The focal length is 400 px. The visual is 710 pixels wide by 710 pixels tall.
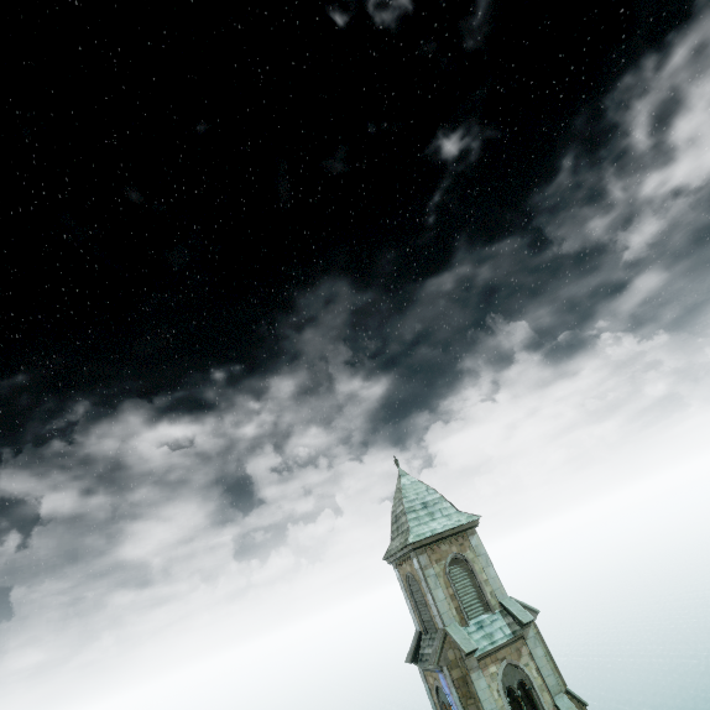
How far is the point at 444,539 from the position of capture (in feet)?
83.5

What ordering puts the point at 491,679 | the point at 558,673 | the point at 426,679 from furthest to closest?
the point at 426,679, the point at 558,673, the point at 491,679

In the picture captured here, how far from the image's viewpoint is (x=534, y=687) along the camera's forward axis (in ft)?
67.4

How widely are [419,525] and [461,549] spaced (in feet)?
10.1

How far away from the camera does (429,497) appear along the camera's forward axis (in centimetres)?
2798

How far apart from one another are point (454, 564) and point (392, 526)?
5.67 metres

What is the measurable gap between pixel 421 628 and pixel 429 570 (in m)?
5.05

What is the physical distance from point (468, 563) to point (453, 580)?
1581mm

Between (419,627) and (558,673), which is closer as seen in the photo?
(558,673)

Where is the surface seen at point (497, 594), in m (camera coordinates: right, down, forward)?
(9.04, 16.89, 23.98)

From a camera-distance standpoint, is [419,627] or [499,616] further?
[419,627]

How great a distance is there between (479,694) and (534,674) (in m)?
3.71

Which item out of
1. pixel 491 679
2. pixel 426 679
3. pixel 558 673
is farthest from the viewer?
pixel 426 679

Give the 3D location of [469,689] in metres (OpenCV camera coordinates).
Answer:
(6.32, 20.01, 20.39)

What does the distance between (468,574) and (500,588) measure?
2.15 m

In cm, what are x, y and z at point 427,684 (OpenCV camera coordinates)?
(457, 2267, 2338)

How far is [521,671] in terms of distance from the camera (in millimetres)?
21007

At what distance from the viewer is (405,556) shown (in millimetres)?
25713

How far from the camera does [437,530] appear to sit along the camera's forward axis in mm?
25456

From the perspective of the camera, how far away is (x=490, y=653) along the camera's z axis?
2108 cm

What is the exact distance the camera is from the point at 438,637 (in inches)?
867

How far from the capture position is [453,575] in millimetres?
24159

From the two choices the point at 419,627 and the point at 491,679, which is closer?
the point at 491,679
